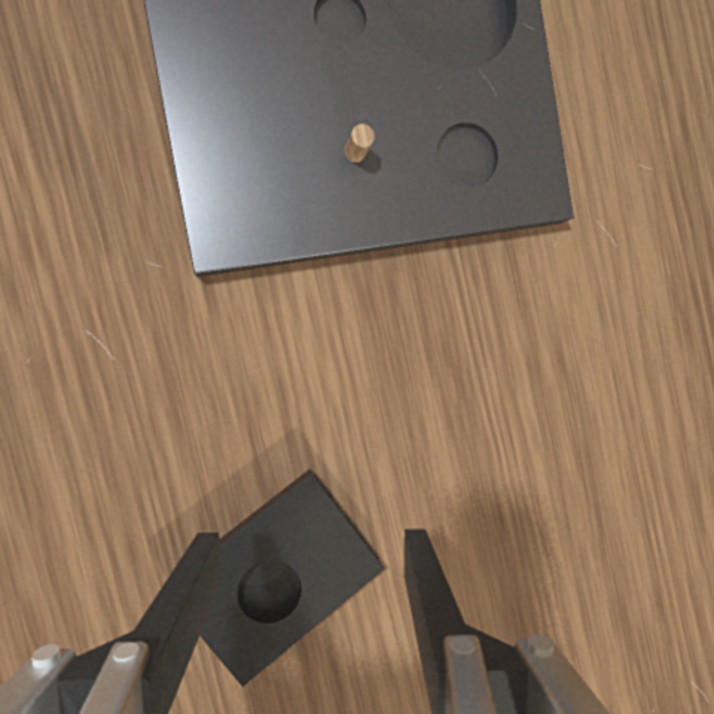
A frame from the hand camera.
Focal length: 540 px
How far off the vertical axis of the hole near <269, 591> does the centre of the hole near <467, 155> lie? 18.5 centimetres
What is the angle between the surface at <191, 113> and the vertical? 90°
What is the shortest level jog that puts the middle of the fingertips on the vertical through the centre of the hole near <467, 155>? 15.3 centimetres
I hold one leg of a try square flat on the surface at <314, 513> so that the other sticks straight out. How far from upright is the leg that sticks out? 0°
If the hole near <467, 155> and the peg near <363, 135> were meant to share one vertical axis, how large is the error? 4.6 centimetres
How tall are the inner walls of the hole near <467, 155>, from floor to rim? 0.3 centimetres
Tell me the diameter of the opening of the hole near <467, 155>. 2.6 centimetres
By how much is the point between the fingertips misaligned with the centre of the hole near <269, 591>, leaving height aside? 3.3 centimetres
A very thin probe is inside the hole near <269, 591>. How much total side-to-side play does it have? 2.4 centimetres
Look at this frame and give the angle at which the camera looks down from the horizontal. 79°
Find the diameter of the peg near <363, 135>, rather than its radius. 0.8 centimetres
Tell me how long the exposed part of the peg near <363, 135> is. 1.6 centimetres
